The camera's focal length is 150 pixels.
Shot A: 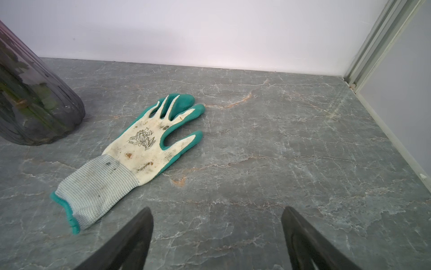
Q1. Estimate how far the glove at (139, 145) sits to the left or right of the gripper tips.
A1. 109 mm left

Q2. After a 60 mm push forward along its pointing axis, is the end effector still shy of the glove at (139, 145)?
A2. yes

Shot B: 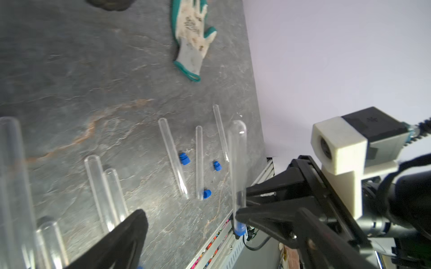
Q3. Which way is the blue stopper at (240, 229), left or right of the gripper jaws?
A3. right

